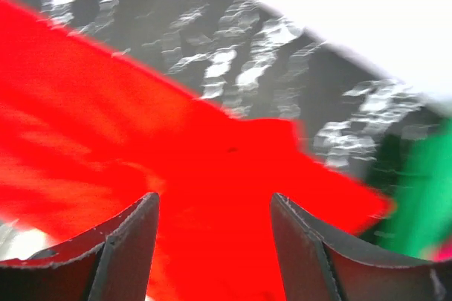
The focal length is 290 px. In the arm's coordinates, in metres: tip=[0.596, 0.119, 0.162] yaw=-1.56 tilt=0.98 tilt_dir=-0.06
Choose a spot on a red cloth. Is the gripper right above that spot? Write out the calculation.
Red cloth: at (84, 132)
Where the gripper would land: (200, 196)
Error right in the picture ≈ -0.113 m
Error up in the picture ≈ 0.062 m
Picture right, in the arm's axes = (cos(yaw), sin(yaw)) = (cos(-1.56), sin(-1.56)) = (0.011, -1.000)
Picture up, in the arm's axes = (-sin(yaw), cos(yaw)) = (1.000, 0.011)
Move = error right × picture right + error up × picture up = -0.113 × (0.011, -1.000) + 0.062 × (1.000, 0.011) = (0.061, 0.114) m
Goal = tip + move = (0.596, 0.119) + (0.061, 0.114) = (0.657, 0.233) m
Distance to move = √(0.061² + 0.114²) = 0.129 m
Lined up (within 0.02 m)? 0.129 ≥ 0.02, so no
